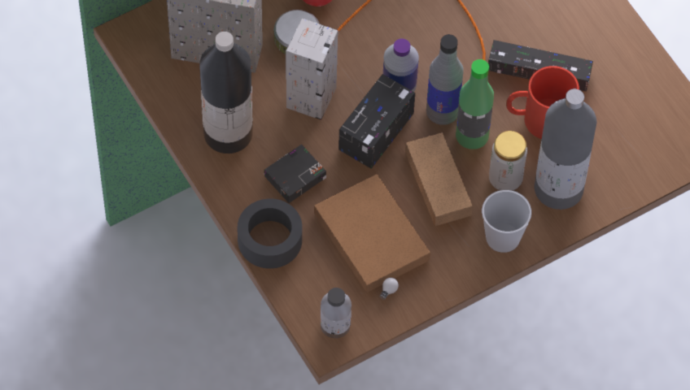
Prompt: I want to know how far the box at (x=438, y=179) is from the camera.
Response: 4.7 meters

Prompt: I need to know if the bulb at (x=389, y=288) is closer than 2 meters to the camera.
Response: nope

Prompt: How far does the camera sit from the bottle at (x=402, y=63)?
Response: 4.8 meters

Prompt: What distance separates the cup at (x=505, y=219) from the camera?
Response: 4.7 meters

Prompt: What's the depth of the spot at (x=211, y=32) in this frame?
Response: 4.8 meters

